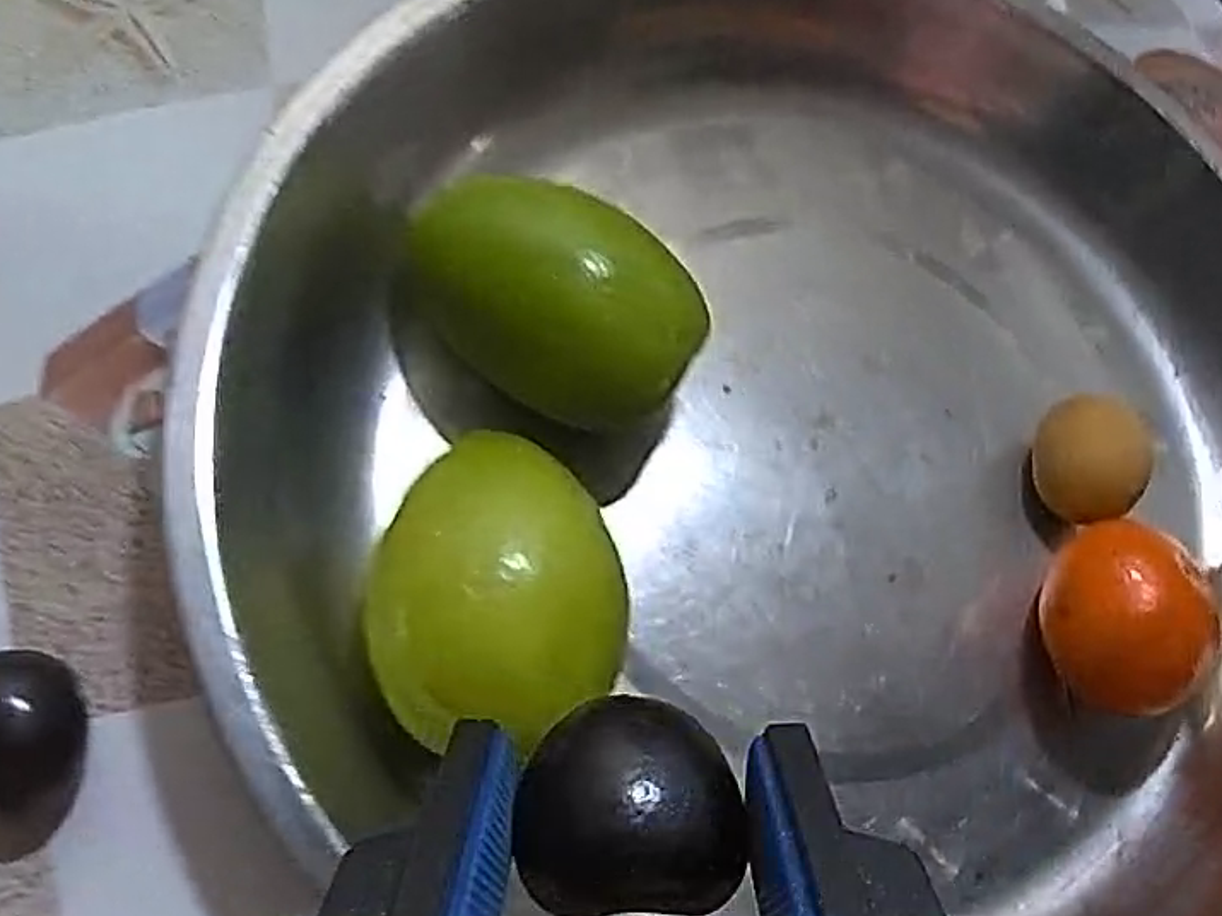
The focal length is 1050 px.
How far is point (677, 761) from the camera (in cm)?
11.6
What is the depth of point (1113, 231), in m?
0.223
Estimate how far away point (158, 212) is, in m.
0.192
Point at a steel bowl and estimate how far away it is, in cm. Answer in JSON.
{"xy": [937, 214], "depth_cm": 22.4}
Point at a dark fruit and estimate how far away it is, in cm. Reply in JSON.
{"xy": [633, 817], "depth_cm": 11.2}
